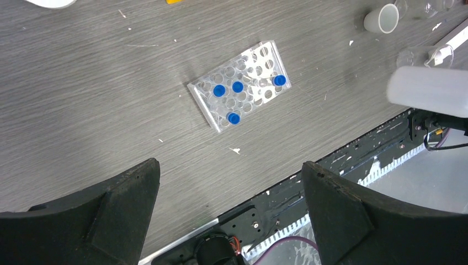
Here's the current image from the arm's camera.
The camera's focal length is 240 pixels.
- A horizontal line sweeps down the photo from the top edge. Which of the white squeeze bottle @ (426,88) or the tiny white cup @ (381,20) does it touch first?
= the tiny white cup
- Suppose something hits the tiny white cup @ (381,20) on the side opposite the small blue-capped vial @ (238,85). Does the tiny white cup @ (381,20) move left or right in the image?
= left
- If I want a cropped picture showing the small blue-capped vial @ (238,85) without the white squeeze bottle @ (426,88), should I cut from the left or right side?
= right
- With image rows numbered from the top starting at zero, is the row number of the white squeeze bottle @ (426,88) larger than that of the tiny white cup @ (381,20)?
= yes
